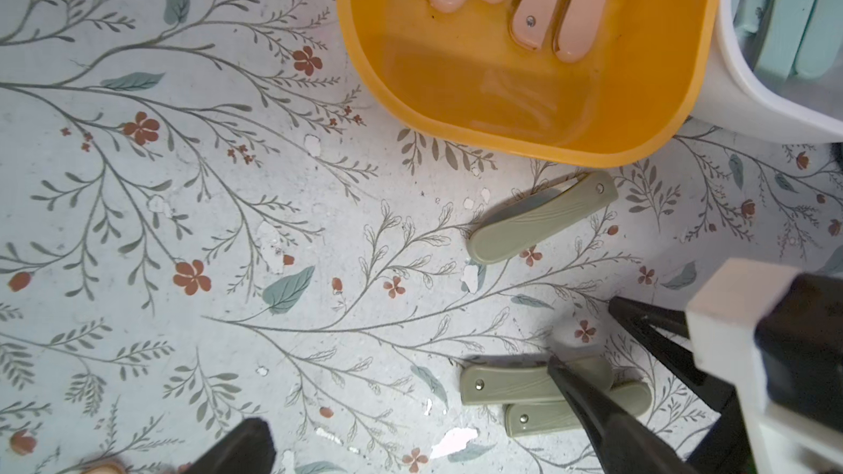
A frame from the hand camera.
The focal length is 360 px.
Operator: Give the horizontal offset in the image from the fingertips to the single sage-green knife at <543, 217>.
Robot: Right by 5.8 cm
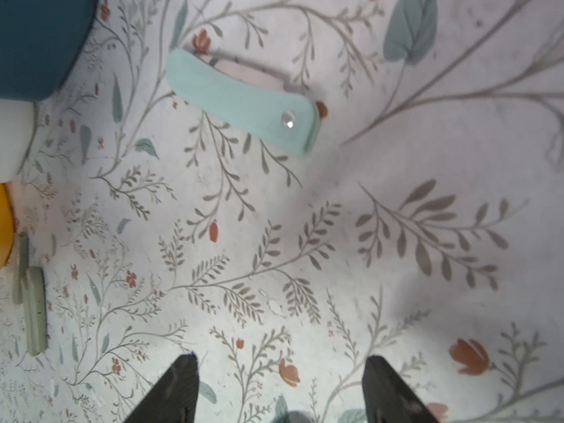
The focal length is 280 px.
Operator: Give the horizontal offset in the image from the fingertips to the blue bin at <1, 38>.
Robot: Left by 18.0 cm
